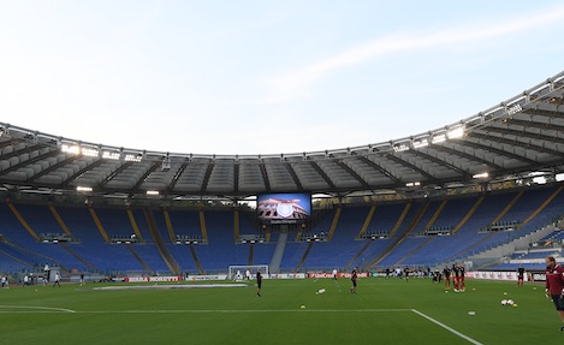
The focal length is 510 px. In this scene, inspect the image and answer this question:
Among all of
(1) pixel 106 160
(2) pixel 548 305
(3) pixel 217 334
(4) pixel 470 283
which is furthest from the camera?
(1) pixel 106 160

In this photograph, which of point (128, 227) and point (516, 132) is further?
point (128, 227)

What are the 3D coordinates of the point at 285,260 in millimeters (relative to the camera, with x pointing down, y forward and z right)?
(12693, 73422, 556)

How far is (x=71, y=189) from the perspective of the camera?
69821mm

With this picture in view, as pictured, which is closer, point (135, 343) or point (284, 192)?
point (135, 343)

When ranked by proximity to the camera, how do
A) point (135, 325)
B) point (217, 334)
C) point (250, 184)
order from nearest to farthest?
point (217, 334), point (135, 325), point (250, 184)

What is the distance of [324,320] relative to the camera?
16.4 metres

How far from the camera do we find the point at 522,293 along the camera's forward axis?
92.0 ft

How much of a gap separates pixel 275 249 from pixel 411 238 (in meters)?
19.9

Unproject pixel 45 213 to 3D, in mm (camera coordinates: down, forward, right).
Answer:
(5813, 72730, -33349)

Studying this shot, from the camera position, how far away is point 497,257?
2236 inches

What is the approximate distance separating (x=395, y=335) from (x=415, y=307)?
8.72m

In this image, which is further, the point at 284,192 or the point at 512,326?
the point at 284,192

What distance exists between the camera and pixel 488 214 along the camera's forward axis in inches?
2661

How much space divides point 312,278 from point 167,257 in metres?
21.8

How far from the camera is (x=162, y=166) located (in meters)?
61.1

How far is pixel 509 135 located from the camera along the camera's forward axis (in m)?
49.4

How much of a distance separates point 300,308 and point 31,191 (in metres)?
63.6

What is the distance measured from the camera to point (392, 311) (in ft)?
61.9

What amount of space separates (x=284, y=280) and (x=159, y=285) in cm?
1494

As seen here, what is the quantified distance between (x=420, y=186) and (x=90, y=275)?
150 feet

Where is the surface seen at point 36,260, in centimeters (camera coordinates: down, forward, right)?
(1082, 6325, -3009)

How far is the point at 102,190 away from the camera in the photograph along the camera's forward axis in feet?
238
